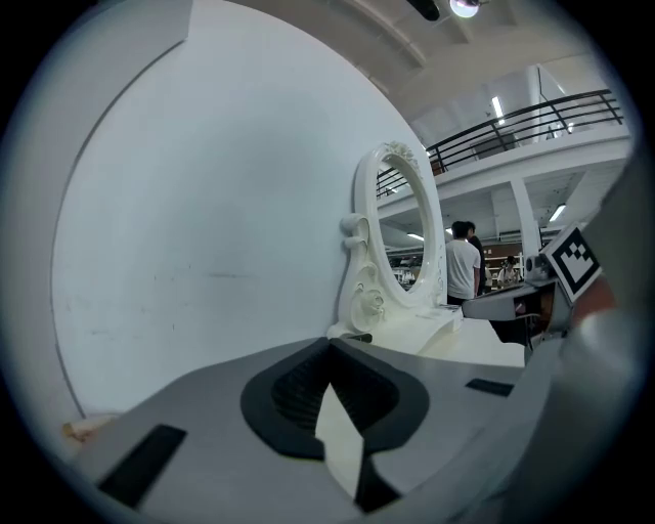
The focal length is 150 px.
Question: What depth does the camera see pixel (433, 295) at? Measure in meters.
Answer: ~0.624m.

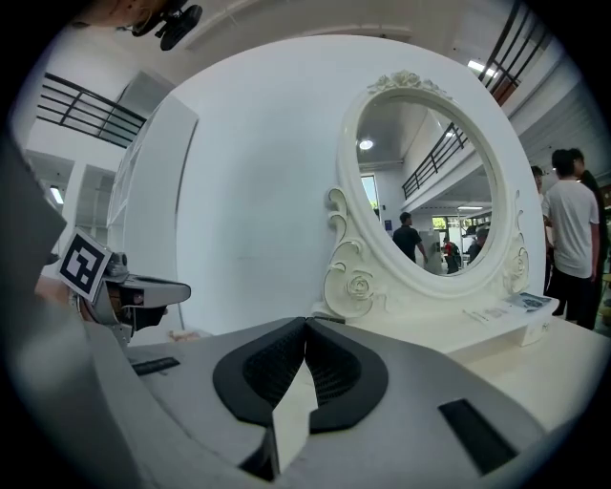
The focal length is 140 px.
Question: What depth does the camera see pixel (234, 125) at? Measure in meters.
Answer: ~0.492m.

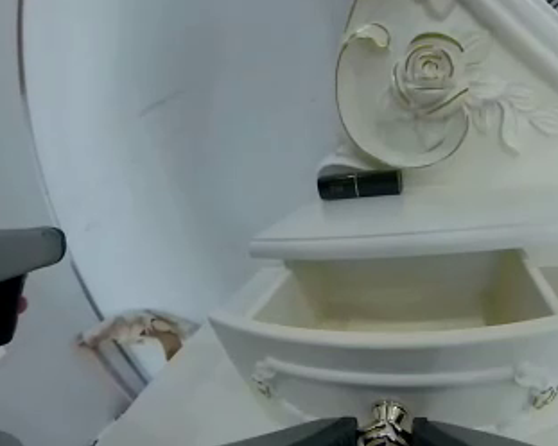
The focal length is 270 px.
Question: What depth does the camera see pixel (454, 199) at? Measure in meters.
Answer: ~0.164m.

